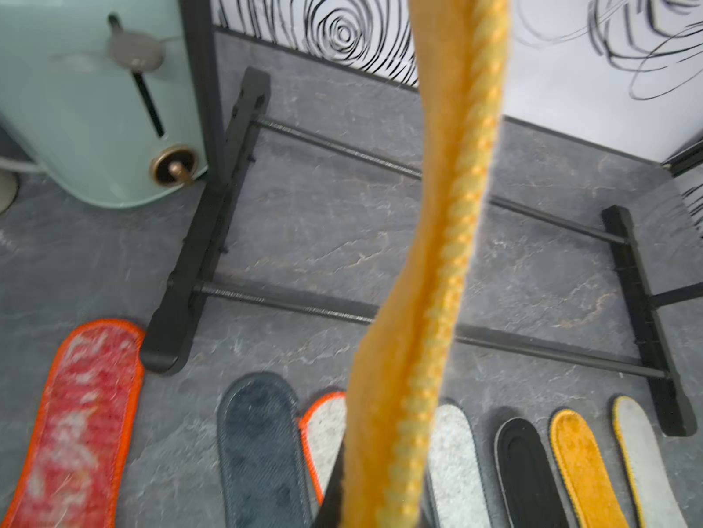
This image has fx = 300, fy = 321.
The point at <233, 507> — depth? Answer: 22.3 cm
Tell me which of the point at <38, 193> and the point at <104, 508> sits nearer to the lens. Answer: the point at <104, 508>
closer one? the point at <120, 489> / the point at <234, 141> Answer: the point at <120, 489>
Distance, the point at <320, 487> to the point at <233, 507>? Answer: 6.4 cm
